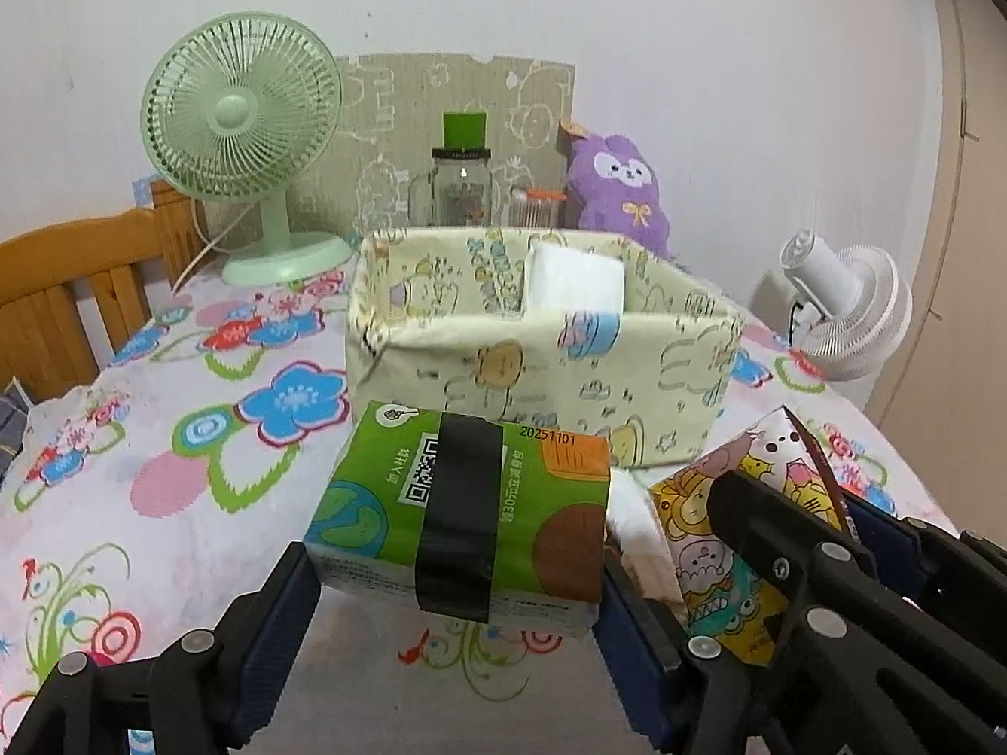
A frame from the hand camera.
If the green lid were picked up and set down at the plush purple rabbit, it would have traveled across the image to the right.
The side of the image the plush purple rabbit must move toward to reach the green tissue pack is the left.
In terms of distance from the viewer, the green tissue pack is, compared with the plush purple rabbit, closer.
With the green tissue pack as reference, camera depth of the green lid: farther.
